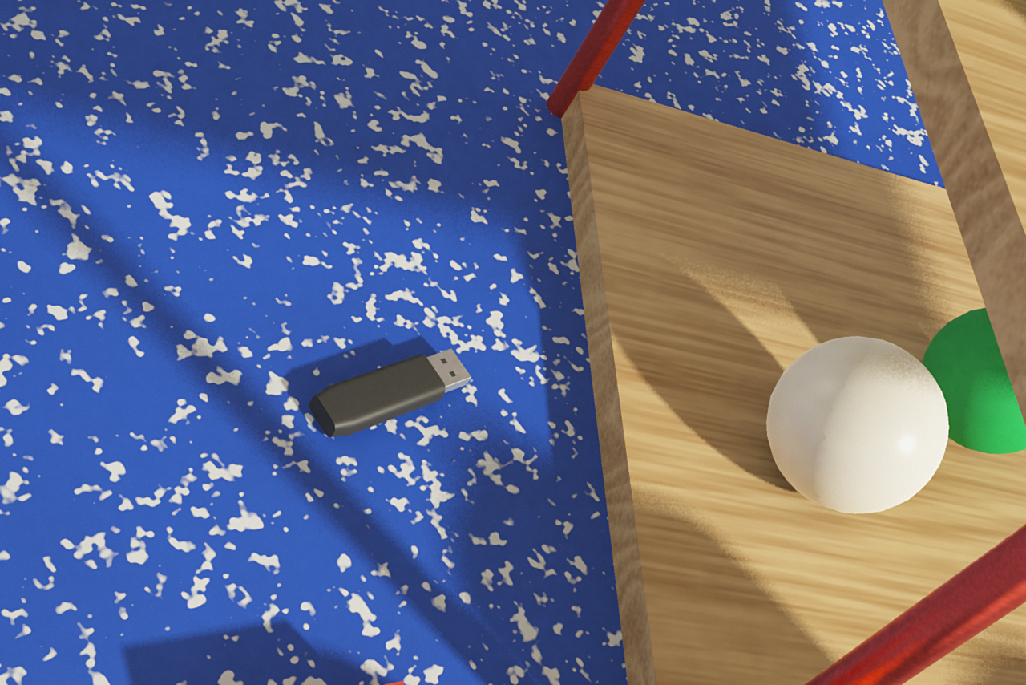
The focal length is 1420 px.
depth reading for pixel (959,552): 48.5 centimetres
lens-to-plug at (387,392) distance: 43.1 centimetres
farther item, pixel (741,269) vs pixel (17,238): pixel (741,269)
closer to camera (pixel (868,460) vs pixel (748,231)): pixel (868,460)
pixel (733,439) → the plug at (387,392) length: 11.9 centimetres
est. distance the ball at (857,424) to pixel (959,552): 8.7 centimetres
